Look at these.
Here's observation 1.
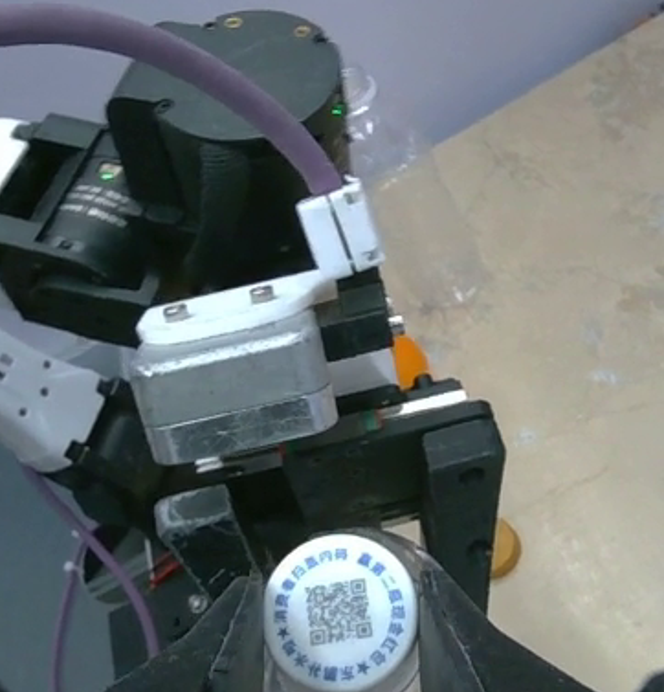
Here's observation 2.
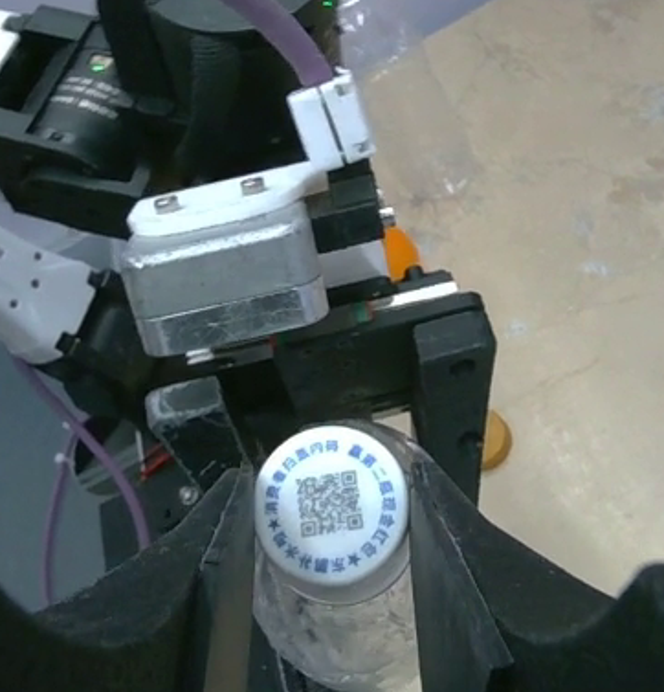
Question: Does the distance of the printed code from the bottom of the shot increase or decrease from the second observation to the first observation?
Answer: decrease

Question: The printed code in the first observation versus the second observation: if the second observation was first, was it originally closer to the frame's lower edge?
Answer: no

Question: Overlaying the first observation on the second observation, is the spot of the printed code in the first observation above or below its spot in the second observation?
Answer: below

